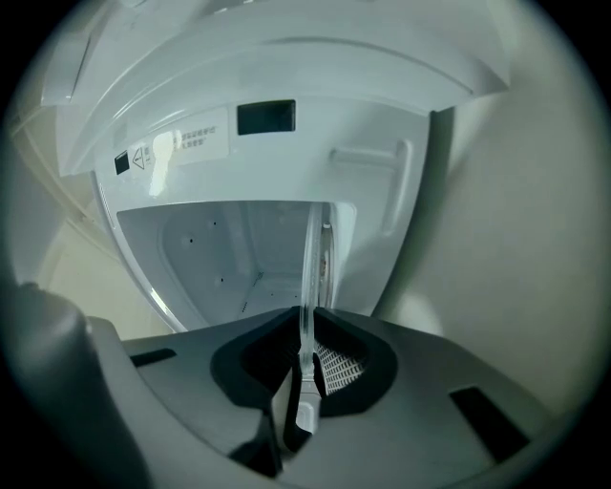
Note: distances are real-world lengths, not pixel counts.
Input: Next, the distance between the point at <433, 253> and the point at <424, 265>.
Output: roughly 10 millimeters
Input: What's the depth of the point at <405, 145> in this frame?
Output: About 43 millimeters.
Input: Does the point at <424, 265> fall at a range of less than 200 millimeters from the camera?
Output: Yes
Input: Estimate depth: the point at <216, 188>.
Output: The depth is 54 millimeters.
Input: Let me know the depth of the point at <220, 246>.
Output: Somewhere near 260 millimeters.
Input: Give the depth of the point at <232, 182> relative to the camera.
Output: Roughly 53 millimeters from the viewpoint.
